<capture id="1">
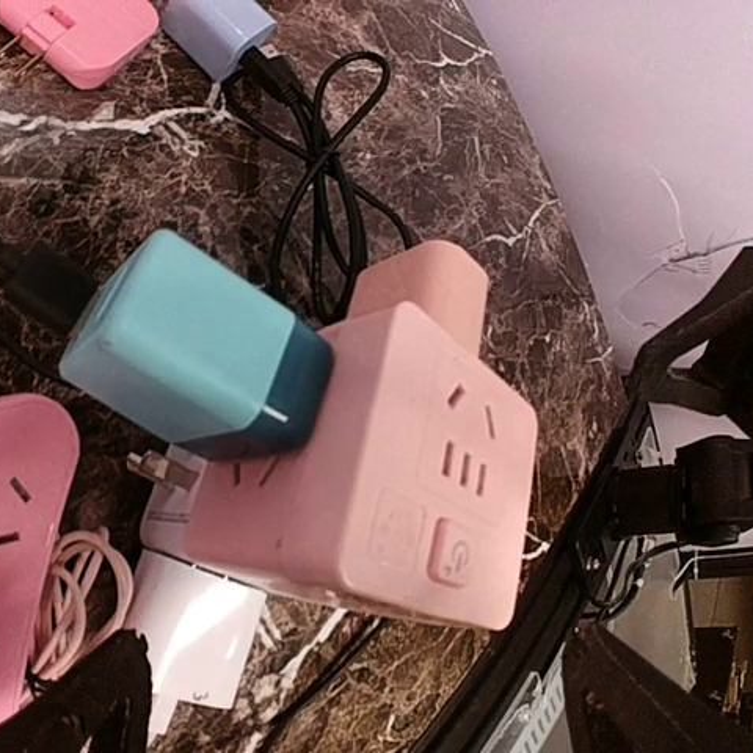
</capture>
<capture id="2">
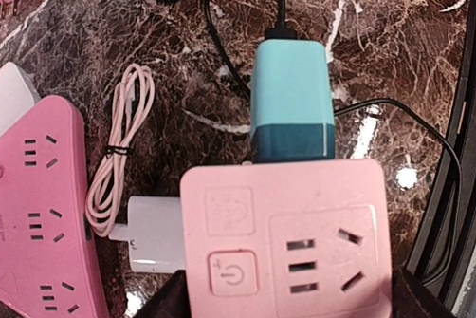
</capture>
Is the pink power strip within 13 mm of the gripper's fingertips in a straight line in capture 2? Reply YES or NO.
NO
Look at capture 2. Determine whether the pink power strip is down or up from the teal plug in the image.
down
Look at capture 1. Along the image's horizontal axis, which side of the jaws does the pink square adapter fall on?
left
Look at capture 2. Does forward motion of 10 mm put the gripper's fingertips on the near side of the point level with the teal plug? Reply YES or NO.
YES
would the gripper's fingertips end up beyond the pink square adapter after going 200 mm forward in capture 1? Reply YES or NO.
YES
